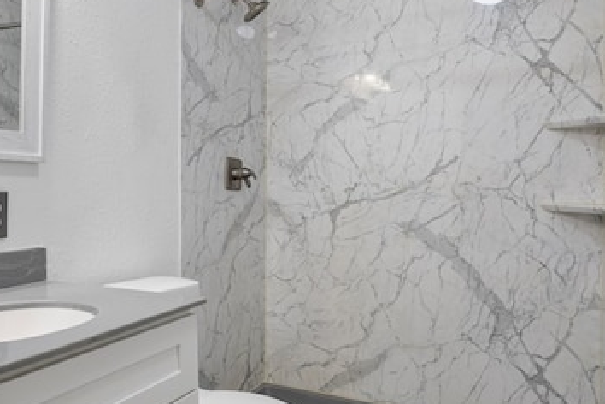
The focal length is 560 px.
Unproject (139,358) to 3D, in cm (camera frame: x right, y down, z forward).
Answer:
(-34, 33, 116)

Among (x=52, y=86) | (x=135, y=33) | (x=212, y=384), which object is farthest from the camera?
(x=212, y=384)

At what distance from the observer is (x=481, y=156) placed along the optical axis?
2.58 meters

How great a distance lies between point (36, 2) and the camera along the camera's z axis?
1472mm

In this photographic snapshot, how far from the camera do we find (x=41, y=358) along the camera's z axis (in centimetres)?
87

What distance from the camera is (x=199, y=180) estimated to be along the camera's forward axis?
2.31 m

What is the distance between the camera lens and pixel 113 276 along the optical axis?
6.00 feet

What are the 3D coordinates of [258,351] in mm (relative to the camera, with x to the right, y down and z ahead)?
(-231, 750, 2871)

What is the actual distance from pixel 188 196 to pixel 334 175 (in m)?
0.84

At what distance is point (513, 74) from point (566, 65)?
19cm

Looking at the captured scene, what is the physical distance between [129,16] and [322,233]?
4.70 ft

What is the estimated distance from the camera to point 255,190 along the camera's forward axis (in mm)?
2812

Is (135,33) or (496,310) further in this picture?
(496,310)

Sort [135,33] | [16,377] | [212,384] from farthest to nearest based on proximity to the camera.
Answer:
[212,384], [135,33], [16,377]

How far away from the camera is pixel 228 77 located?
2540 millimetres

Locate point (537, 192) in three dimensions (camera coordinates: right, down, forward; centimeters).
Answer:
(94, -4, 251)

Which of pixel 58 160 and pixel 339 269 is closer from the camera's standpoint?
pixel 58 160

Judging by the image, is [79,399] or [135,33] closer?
[79,399]

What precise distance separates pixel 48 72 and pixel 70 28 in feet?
0.59

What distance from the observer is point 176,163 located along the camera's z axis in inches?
85.2

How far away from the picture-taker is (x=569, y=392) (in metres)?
2.49

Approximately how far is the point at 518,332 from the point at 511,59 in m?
1.15

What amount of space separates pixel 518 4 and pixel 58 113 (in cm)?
195
